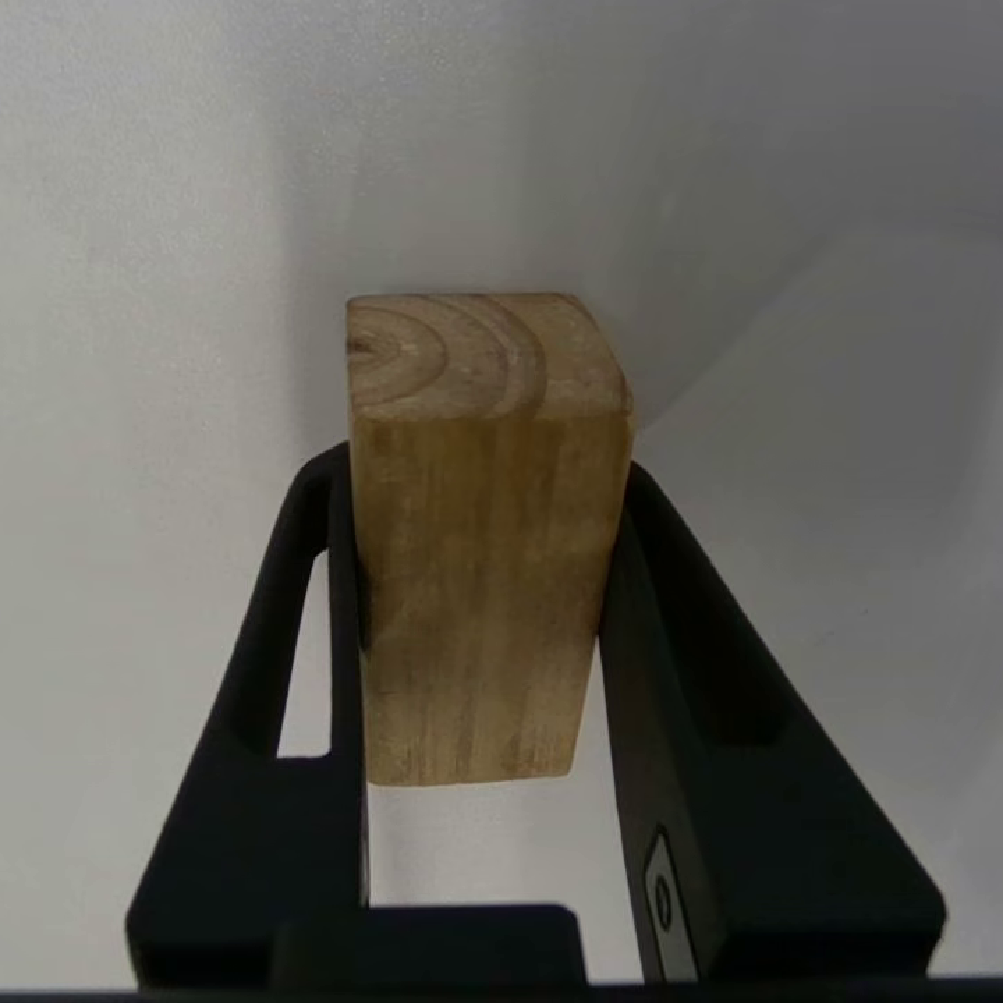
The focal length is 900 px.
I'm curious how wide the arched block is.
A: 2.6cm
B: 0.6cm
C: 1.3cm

A

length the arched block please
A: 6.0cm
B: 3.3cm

A

